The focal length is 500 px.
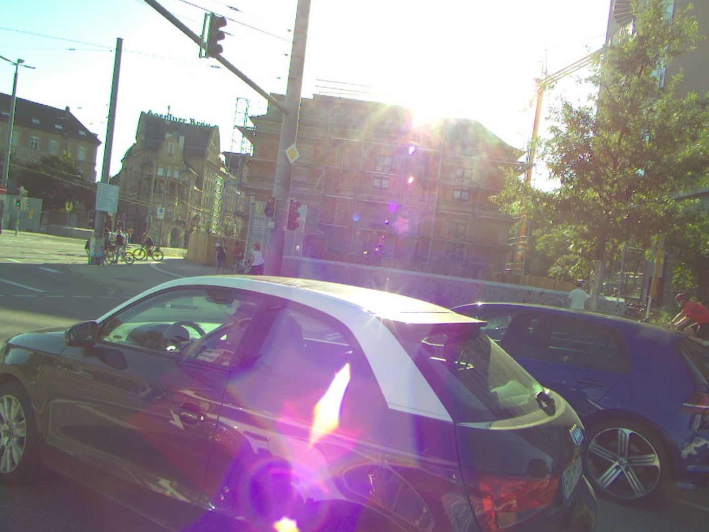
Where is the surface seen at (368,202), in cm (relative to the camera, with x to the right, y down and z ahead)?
(103, -444, 3644)

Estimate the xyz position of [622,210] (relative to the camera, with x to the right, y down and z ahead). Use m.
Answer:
(4.97, -0.99, 9.19)

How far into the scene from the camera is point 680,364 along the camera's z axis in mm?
3991

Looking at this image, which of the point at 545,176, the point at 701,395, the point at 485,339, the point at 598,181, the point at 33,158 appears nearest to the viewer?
the point at 485,339

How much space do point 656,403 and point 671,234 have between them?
5.60 m

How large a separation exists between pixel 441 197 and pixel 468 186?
2.19 meters

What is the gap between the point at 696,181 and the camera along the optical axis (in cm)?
845

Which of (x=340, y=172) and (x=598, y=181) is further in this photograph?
(x=340, y=172)

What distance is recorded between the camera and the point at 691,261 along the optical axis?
24444 millimetres

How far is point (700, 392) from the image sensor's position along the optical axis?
3.86 metres

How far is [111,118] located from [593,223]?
75.2 ft

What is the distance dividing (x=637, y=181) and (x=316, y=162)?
1234 inches

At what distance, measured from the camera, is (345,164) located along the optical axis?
1476 inches

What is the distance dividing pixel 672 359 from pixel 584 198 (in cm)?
541

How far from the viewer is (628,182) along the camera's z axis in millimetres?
8477

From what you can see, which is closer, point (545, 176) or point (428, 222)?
point (545, 176)

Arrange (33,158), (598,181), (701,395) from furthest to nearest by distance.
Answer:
(33,158), (598,181), (701,395)

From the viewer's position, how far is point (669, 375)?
3932 millimetres

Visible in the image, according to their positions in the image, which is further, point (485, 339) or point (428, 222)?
point (428, 222)

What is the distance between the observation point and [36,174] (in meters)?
72.5

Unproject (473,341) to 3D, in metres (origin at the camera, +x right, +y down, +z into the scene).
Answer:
(0.59, 0.36, 2.47)

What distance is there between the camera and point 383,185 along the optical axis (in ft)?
143

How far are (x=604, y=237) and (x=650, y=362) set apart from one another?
6.08m
